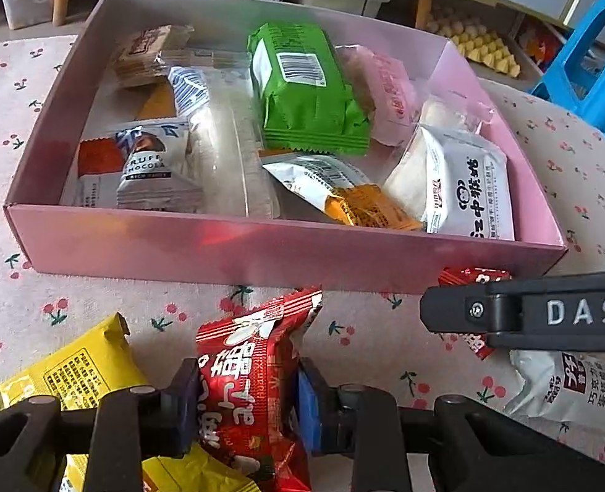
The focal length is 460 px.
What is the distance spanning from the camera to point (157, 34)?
0.823 ft

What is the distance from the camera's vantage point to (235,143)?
0.691 feet

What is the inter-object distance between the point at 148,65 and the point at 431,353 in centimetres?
21.3

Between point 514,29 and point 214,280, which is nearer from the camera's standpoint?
point 214,280

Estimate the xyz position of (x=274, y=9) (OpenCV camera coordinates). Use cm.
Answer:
(-1.5, -15.9, 28.0)

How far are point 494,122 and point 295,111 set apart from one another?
0.131m

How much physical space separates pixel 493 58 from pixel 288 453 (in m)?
1.239

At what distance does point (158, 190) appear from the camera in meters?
0.180

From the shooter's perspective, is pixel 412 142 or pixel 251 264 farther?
pixel 412 142

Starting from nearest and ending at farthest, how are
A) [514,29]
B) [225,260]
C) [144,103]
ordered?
[225,260] < [144,103] < [514,29]

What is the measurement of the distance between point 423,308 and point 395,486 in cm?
10.9

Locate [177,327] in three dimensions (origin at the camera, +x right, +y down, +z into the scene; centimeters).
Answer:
(-5.0, 3.3, 17.8)

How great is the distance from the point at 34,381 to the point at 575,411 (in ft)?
0.740

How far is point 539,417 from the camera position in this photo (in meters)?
0.192

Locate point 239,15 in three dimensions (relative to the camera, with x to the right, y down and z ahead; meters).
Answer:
(-0.039, -0.155, 0.280)

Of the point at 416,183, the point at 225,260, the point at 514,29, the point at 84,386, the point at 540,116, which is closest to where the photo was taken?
the point at 84,386

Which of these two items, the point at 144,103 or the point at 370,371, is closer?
the point at 370,371

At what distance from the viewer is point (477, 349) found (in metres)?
0.206

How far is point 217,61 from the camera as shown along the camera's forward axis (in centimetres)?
24.4

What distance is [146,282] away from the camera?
0.612ft

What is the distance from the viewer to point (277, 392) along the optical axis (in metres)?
0.131

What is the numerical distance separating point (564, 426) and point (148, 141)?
24.2 centimetres

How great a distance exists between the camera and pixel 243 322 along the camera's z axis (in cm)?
14.8
